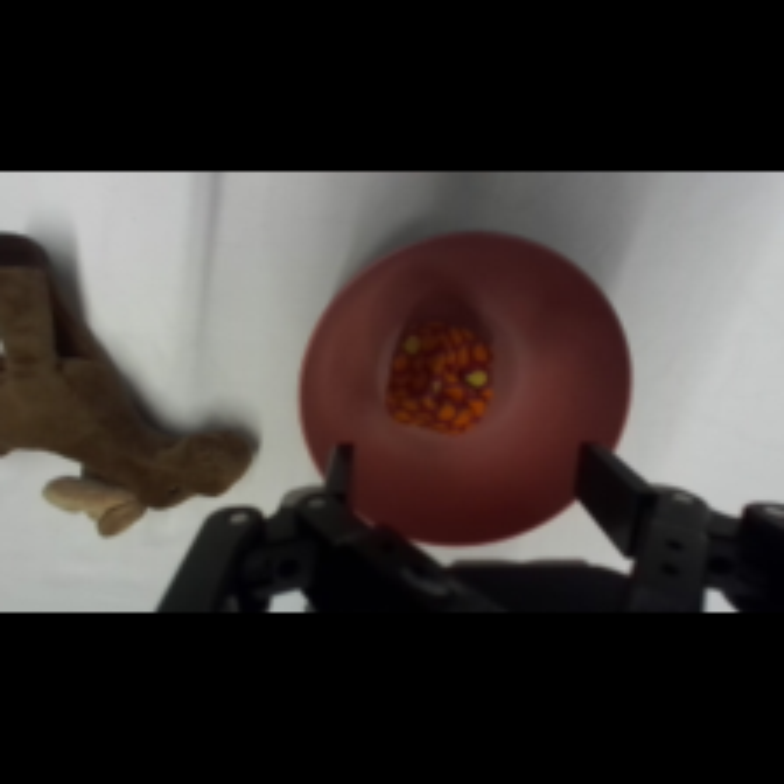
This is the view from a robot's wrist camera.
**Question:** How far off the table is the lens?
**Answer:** It's 10.7in up.

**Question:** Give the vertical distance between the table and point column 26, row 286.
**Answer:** It's 1.5in up.

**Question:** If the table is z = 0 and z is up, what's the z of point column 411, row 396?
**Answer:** Its height is 1.9in.

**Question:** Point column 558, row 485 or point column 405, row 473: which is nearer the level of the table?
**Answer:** It's point column 405, row 473.

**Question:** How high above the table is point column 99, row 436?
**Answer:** Its height is 1.8in.

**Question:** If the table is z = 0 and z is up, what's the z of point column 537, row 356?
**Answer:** Its height is 0.6in.

